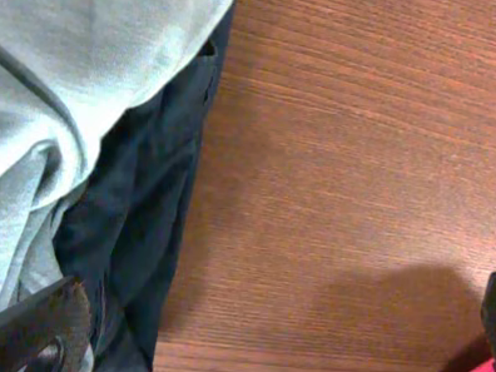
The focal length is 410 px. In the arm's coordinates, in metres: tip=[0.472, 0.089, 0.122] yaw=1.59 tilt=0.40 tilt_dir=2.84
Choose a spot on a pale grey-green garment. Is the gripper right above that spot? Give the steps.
Pale grey-green garment: pixel (13, 89)
Spot straight below the gripper: (255, 195)
Error right in the picture: about -0.077 m
Error up in the picture: about 0.049 m
Picture right, in the arm's axes = (cos(yaw), sin(yaw)) = (cos(1.59), sin(1.59)) = (-0.019, 1.000)
Picture up, in the arm's axes = (-sin(yaw), cos(yaw)) = (-1.000, -0.019)
Move = error right * picture right + error up * picture up = -0.077 * (-0.019, 1.000) + 0.049 * (-1.000, -0.019) = (-0.048, -0.078) m
Goal = tip + move = (0.472, 0.089) + (-0.048, -0.078) = (0.424, 0.011) m
Length of the move = sqrt((-0.048)^2 + (-0.078)^2) = 0.092 m
Lined up (within 0.02 m)? 0.092 >= 0.02, so no
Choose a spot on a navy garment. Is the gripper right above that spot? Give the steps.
Navy garment: pixel (138, 214)
Spot straight below the gripper: (255, 195)
Error right in the picture: about -0.054 m
Error up in the picture: about -0.001 m
Picture right, in the arm's axes = (cos(yaw), sin(yaw)) = (cos(1.59), sin(1.59)) = (-0.019, 1.000)
Picture up, in the arm's axes = (-sin(yaw), cos(yaw)) = (-1.000, -0.019)
Move = error right * picture right + error up * picture up = -0.054 * (-0.019, 1.000) + (-0.001) * (-1.000, -0.019) = (0.002, -0.054) m
Goal = tip + move = (0.472, 0.089) + (0.002, -0.054) = (0.474, 0.035) m
Length of the move = sqrt(0.002^2 + (-0.054)^2) = 0.054 m
Lined up (within 0.02 m)? 0.054 >= 0.02, so no
